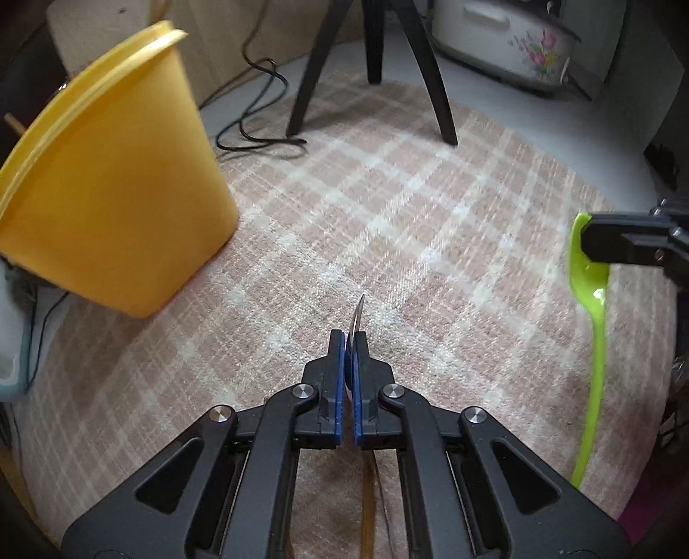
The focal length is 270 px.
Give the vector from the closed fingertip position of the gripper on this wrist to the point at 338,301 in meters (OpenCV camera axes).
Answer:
(-0.003, -0.019, 0.012)

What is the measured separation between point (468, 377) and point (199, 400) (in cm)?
14.7

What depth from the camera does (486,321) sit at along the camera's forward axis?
0.434 feet

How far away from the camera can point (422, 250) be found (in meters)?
0.154

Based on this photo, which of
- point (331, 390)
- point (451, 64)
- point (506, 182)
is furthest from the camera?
point (451, 64)

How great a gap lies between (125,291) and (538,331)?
0.249 m

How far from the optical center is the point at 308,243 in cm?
15.9

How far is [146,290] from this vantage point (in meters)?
0.129

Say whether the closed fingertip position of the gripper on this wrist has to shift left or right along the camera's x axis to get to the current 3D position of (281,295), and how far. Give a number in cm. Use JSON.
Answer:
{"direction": "left", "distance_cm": 3.5}

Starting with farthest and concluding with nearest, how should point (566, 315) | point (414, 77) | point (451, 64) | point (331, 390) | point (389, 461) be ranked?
point (451, 64) → point (414, 77) → point (566, 315) → point (389, 461) → point (331, 390)

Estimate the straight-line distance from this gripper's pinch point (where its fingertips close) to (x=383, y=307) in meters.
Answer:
0.028

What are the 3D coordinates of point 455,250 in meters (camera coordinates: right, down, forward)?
(0.069, -0.013, 0.153)

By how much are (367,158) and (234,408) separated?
0.627ft

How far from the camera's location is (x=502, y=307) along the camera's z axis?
13.5cm

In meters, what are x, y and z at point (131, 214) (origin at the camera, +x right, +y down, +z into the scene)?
(-0.103, -0.027, 0.096)

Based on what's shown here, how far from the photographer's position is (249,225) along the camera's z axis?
16.7cm

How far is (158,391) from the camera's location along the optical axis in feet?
0.393

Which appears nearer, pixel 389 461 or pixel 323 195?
pixel 389 461

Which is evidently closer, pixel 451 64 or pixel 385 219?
pixel 385 219

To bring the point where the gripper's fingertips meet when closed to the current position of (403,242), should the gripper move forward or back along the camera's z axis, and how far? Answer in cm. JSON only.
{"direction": "forward", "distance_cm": 2.6}

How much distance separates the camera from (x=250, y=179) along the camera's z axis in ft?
0.610

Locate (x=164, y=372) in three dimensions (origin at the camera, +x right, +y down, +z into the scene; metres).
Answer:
(-0.109, 0.062, 0.125)

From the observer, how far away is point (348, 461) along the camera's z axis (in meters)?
0.105

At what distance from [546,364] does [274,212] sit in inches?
7.90

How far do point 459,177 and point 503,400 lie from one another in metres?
0.157

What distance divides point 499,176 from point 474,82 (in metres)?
0.215
